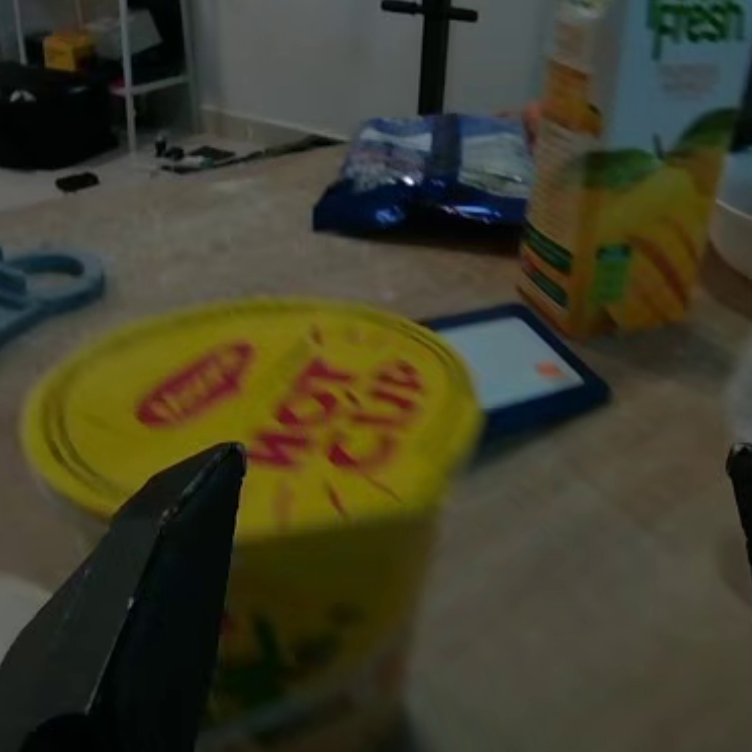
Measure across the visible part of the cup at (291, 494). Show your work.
Actual size: about 10.9 cm
Opposite edges: (189, 309), (401, 693)
Apparent size = sqrt((401 - 189)^2 + (693 - 309)^2) = 439 px
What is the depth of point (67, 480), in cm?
14.8
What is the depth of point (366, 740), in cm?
20.6
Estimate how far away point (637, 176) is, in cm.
37.5
